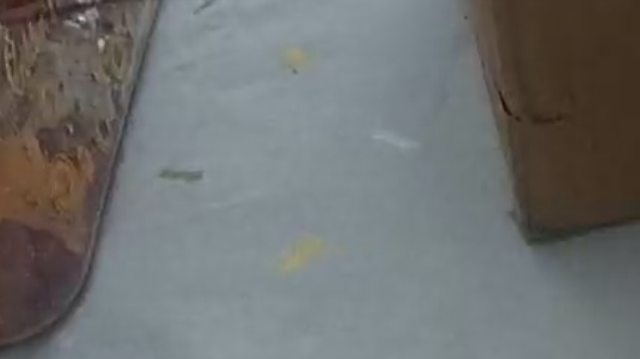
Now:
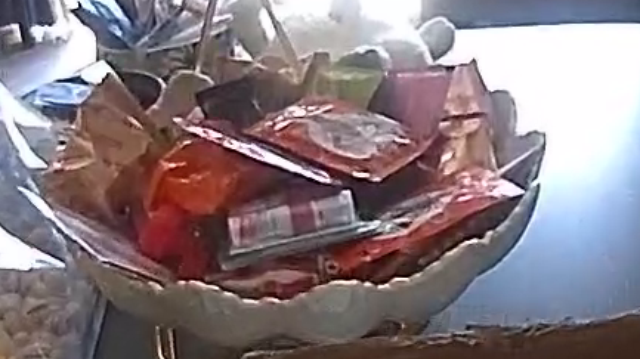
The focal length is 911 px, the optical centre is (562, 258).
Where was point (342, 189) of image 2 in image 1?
out of view
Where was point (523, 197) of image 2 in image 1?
out of view
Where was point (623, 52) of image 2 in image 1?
out of view
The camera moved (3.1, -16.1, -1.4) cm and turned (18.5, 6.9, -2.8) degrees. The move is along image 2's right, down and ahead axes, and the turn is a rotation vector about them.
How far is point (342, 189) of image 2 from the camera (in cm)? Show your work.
Same point in image 1: out of view, so can't triangulate
Depth by eye ≈ 45.9 cm
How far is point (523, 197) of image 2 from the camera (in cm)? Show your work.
Same point in image 1: out of view, so can't triangulate
Depth by eye ≈ 45.1 cm
